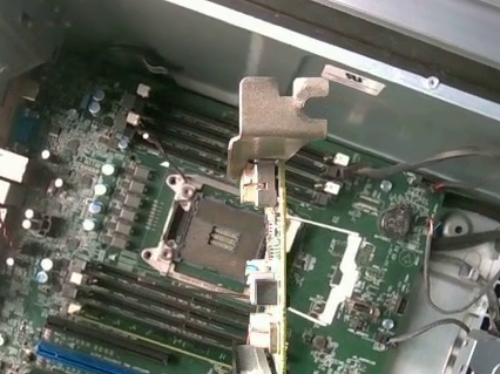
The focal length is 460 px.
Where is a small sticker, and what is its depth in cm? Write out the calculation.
Location: (350, 80)
Edge pixels: (324, 69), (381, 90)
Span in the image = √((381 - 324)² + (90 - 69)²) = 61 px
Actual span ≈ 3.0 cm
Depth = focal length · actual span / span in the image = 460 · 3.0 / 61 = 22.6 cm
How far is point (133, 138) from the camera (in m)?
0.326
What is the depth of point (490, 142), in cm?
23.6
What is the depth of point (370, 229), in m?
0.335
